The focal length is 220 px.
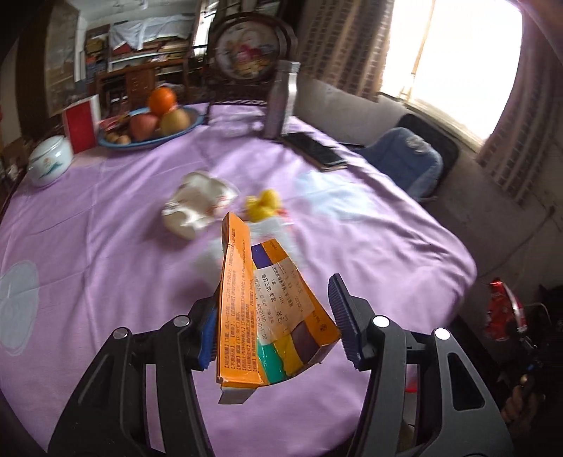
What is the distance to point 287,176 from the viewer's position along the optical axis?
403 mm

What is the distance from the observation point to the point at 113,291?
183 mm

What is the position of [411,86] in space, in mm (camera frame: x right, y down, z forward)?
(682, -730, 808)

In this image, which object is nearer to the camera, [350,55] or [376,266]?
[376,266]

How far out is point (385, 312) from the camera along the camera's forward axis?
0.737 ft

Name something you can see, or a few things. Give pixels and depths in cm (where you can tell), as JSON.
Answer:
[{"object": "crushed white cup", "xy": [197, 207], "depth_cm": 27.0}, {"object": "crushed orange medicine box", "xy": [267, 309], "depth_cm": 10.9}, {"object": "purple table", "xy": [88, 246]}, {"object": "fruit plate", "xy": [147, 123], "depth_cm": 40.2}]

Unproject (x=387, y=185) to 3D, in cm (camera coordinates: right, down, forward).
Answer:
(23.6, -8.9, 43.5)

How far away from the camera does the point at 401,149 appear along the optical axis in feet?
2.959

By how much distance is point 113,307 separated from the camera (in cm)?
17.1

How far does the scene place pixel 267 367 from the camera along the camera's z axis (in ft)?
0.274

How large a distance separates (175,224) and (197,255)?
4.6cm

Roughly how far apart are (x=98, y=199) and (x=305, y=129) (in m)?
0.557

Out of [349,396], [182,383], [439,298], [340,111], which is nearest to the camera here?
[182,383]

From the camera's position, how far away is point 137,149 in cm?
39.2

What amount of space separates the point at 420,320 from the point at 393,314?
45 mm

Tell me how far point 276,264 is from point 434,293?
27.1cm

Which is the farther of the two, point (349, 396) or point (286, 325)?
point (349, 396)

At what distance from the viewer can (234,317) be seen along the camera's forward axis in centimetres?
8.8
